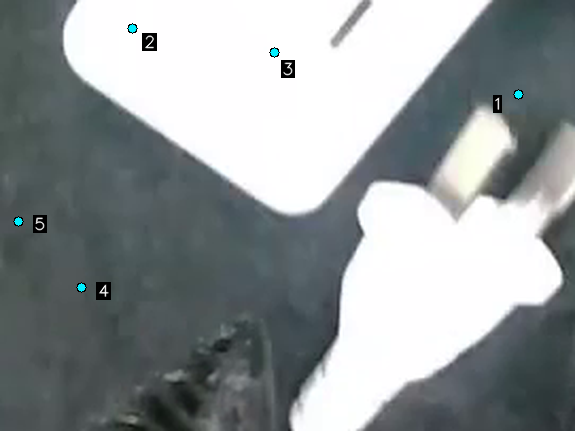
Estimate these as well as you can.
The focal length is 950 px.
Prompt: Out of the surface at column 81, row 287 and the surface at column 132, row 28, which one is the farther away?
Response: The surface at column 81, row 287

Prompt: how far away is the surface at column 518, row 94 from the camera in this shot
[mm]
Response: About 112 mm

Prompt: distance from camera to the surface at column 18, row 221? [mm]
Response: About 126 mm

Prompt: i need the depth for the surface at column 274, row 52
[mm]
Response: About 105 mm

